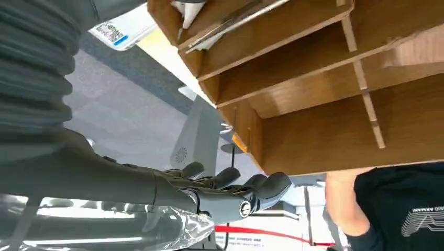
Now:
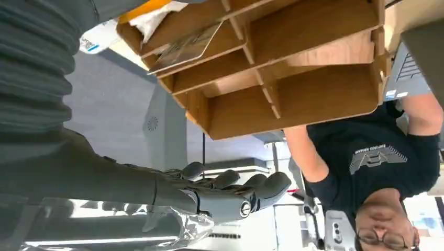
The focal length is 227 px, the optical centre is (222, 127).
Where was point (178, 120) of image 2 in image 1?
[210, 150]
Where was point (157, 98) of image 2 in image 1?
[189, 127]
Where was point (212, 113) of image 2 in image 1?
[268, 140]
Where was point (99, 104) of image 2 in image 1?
[131, 133]
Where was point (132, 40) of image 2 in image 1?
[168, 22]
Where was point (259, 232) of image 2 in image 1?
out of view
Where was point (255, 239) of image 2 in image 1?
out of view
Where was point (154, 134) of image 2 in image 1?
[182, 165]
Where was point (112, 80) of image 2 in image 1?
[146, 110]
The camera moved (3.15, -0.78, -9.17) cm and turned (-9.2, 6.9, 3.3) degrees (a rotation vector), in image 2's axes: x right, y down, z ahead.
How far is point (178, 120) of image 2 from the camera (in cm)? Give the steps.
Same point in image 1: (210, 150)
Lens distortion: small
Without the rotation = (210, 150) rotated by (9.2, -6.9, -3.3) degrees = (183, 115)
Parallax in x = 183 - 178 = 5 px, too small to triangulate
Estimated depth: about 145.8 cm
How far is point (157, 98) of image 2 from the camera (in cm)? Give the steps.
Same point in image 1: (189, 127)
Lens distortion: small
Without the rotation = (189, 127) rotated by (9.2, -6.9, -3.3) degrees = (159, 93)
Parallax in y = 93 - 98 = -5 px, too small to triangulate
Estimated depth: about 142.4 cm
